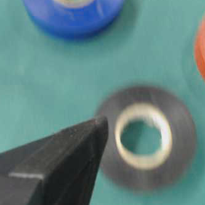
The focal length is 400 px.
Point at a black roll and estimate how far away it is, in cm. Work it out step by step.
Position in the image: (145, 137)
Edge pixels: (143, 86), (151, 190)
Apparent span = sqrt((151 - 143)^2 + (190 - 86)^2) = 104 px
True span ≈ 6.9 cm
Distance = focal length * true span / apparent span = 400 * 6.9 / 104 = 26.5 cm
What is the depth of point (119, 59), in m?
0.293
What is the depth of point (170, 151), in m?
0.261
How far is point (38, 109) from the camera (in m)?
0.276
